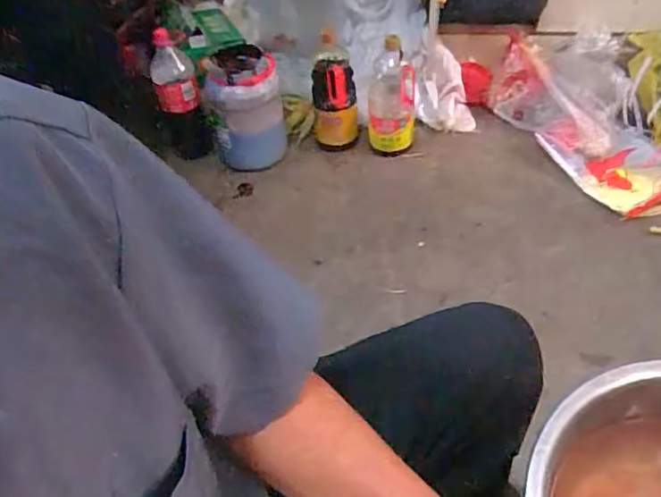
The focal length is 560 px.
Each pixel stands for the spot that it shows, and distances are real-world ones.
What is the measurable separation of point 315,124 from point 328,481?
1161mm

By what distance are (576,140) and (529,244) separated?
1.122 ft

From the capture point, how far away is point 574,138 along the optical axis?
51.76 inches

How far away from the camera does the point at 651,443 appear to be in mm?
588

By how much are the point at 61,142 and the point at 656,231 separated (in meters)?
1.233

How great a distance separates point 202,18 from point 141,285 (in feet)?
4.402

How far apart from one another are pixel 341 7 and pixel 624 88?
73.8 centimetres

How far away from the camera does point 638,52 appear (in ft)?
4.595

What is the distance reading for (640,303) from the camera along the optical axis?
1.073m

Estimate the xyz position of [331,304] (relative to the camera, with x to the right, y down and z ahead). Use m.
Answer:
(0.003, 0.113, 1.132)

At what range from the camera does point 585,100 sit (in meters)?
1.288

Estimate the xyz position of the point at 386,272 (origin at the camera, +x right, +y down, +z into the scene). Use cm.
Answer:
(11.6, 4.9, 116.1)

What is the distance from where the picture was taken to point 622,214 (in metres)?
1.196

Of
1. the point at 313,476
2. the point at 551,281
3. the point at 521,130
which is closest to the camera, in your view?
the point at 313,476

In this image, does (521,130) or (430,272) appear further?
(521,130)

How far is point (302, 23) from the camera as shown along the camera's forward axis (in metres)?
1.606

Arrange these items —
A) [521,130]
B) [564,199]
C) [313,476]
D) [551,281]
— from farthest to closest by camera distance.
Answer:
[521,130] → [564,199] → [551,281] → [313,476]

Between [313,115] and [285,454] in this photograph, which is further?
[313,115]

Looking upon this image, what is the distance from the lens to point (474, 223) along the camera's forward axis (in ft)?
3.886

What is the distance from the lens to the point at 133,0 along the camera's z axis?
1.297 m

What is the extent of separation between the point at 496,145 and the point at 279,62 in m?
0.635

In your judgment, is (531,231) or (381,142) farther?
(381,142)

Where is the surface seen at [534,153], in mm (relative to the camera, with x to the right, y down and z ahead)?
(498, -232, 1359)
